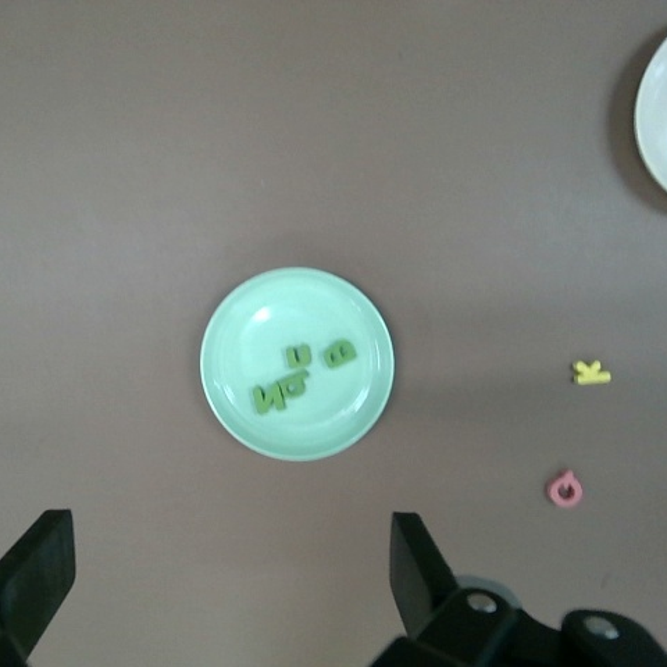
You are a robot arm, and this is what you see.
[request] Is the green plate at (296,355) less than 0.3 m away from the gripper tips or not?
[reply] nope
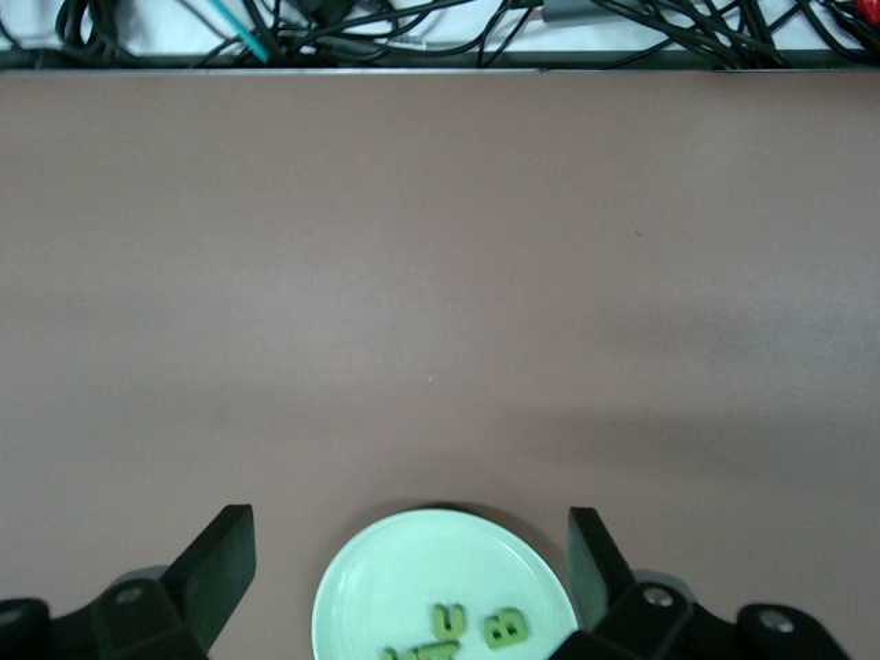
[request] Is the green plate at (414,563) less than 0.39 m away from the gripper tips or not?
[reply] yep
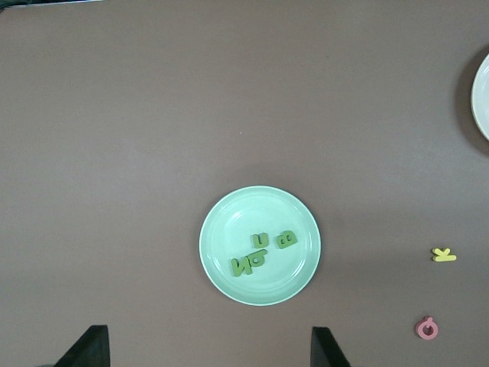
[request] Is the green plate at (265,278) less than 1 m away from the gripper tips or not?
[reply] yep
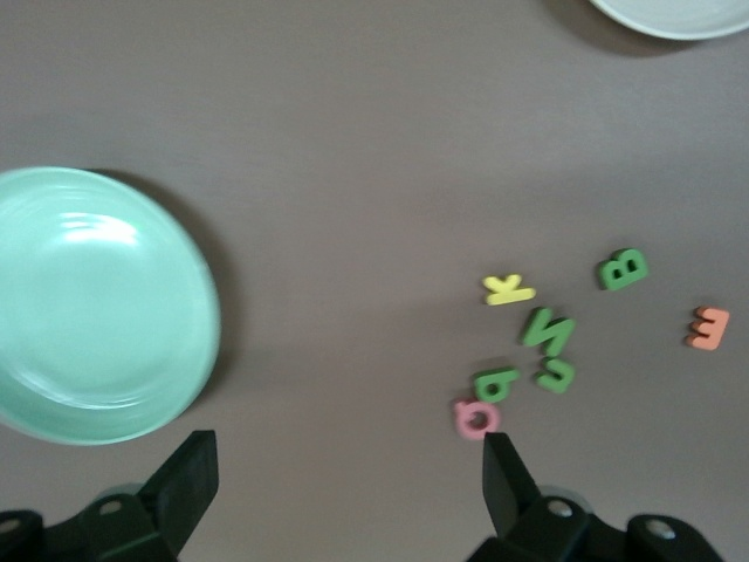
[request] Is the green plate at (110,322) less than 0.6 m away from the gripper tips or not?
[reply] yep
